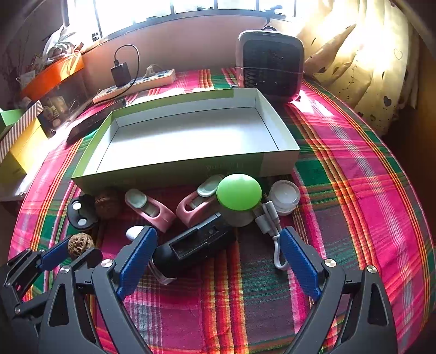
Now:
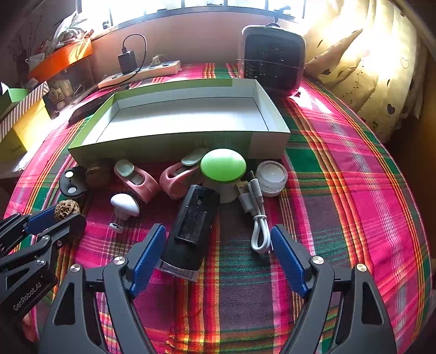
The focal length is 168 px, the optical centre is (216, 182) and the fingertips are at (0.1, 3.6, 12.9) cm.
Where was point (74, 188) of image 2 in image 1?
[84, 219]
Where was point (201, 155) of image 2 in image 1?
[216, 183]
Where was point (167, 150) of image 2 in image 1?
[179, 176]
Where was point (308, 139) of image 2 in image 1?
[314, 148]
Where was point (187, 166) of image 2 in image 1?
[203, 197]
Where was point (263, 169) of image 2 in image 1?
[277, 190]
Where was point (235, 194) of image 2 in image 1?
[251, 217]
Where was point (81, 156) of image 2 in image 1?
[86, 185]
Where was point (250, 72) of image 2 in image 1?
[250, 79]
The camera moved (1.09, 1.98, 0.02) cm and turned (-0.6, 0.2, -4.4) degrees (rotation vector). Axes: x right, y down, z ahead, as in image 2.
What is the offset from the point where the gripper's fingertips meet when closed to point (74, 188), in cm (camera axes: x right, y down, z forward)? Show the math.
Same point in image 1: (84, 219)
Lens distortion: too large to triangulate
Estimated depth ≈ 12.7 cm
Right of the camera ≈ -14.6 cm
Down from the camera ≈ 0.6 cm
From the fingertips = (right, down, depth) − fingertips = (-14.6, 0.6, 12.7) − (0.1, 3.6, 12.9) = (-14.7, -3.0, -0.2) cm
Between the fingers? no
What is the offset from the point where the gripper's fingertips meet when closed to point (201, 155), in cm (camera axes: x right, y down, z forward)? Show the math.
Same point in image 1: (216, 183)
Lens distortion: small
Without the rotation = (216, 183) rotated by (0.6, -0.2, 4.4) degrees = (215, 181)
Parallax in y = 181 − 155 = 26 px
Pixels from centre = 181 − 182 = -1 px
Depth = (focal length × move down − pixels from centre × move ahead) ÷ parallax = (168 × 1.98 − (-1) × 0.02) ÷ 26 = (332.64 − (-0.02)) ÷ 26 = 332.66 ÷ 26 = 12.8 cm
Right of the camera = (x − centre x) × depth ÷ focal length = (201 − 216) × 12.8 ÷ 168 = -1.1 cm
Down from the camera = (y − centre y) × depth ÷ focal length = (155 − 182) × 12.8 ÷ 168 = -2.1 cm
From the fingertips = (right, down, depth) − fingertips = (-1.1, -2.1, 12.8) − (0.1, 3.6, 12.9) = (-1.2, -5.7, -0.1) cm
Between the fingers? no
